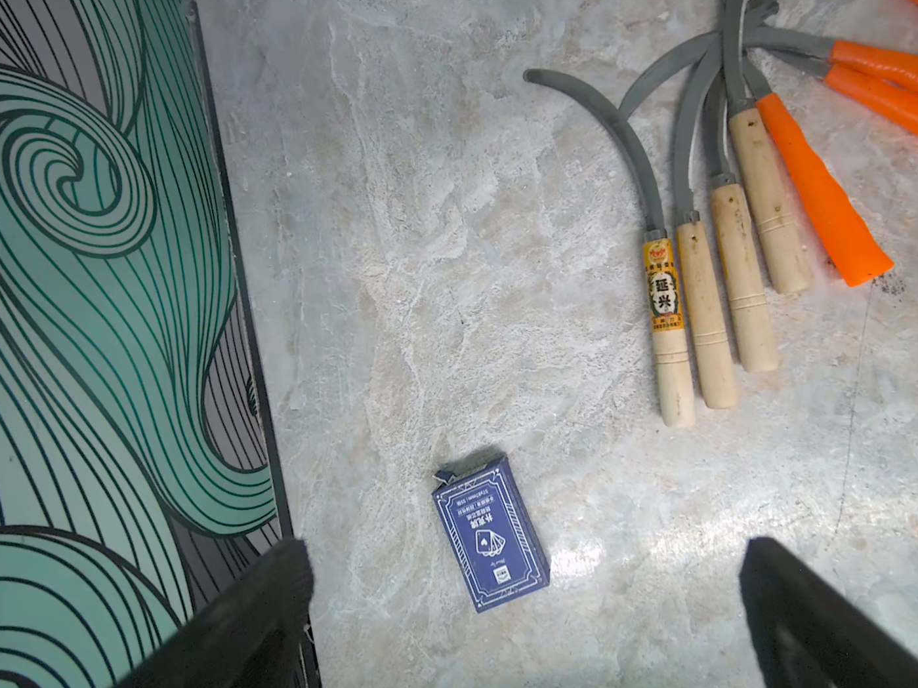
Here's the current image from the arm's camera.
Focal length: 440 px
Operator: Let me know the depth of the yellow-orange paper label.
Robot: The yellow-orange paper label lies at roughly 0.324 meters from the camera.
Operator: Is the breadth of the blue playing-card box smaller than 0.2 meters? Answer yes or no.
Robot: yes
